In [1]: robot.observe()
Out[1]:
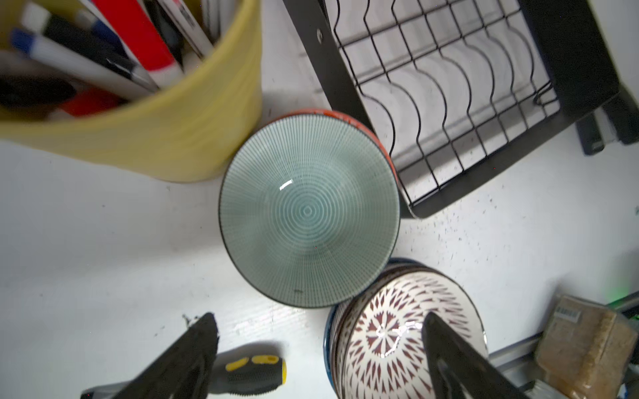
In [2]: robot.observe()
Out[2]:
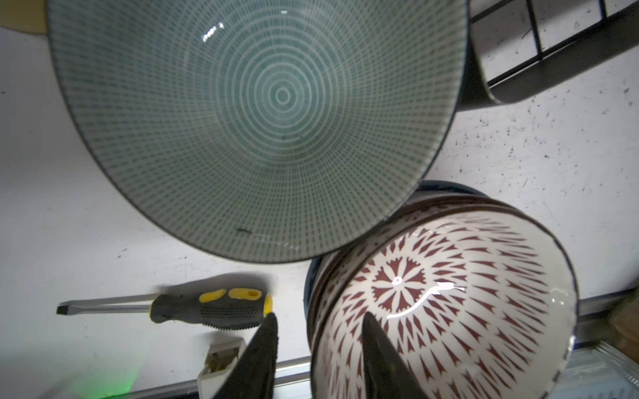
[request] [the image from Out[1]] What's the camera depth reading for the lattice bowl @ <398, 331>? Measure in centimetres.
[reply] The range from the camera to the lattice bowl @ <398, 331> is 19.3 cm.
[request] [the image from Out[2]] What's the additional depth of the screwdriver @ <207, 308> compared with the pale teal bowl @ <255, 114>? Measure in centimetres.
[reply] The offset in depth of the screwdriver @ <207, 308> relative to the pale teal bowl @ <255, 114> is 4.7 cm.
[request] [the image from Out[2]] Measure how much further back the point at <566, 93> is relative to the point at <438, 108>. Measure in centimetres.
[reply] Seen from the camera, the point at <566, 93> lies further off than the point at <438, 108> by about 8.8 cm.
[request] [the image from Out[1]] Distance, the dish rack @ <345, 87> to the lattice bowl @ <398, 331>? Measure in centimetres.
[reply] The 3D distance between the dish rack @ <345, 87> and the lattice bowl @ <398, 331> comes to 19.6 cm.
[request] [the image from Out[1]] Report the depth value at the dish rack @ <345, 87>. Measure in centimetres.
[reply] The dish rack @ <345, 87> lies at roughly 17.6 cm from the camera.
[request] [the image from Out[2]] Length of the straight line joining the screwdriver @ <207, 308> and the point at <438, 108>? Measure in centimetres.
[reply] The point at <438, 108> lies at a distance from the screwdriver @ <207, 308> of about 17.1 cm.
